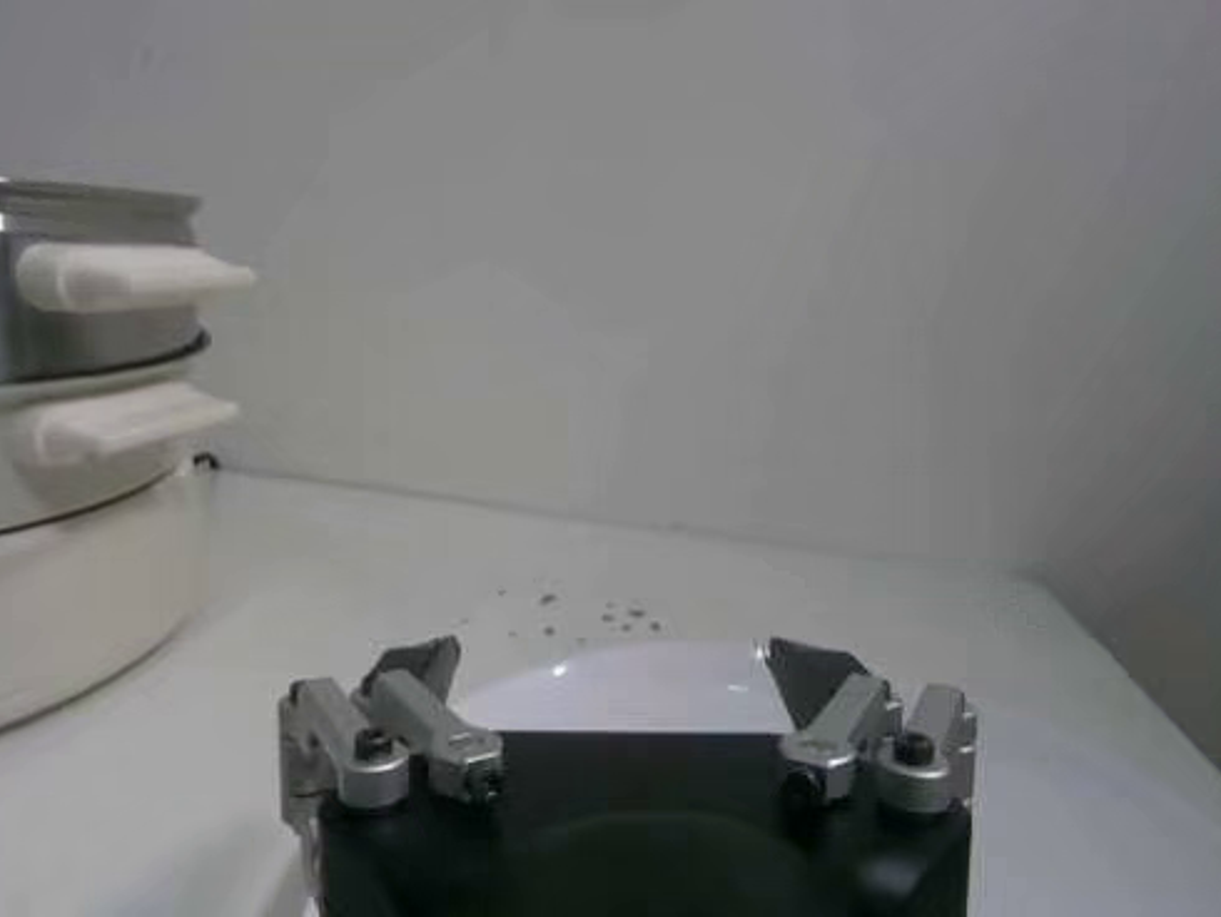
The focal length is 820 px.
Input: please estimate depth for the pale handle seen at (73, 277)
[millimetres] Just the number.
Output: 292
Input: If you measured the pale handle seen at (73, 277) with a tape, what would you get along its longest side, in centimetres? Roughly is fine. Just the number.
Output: 9
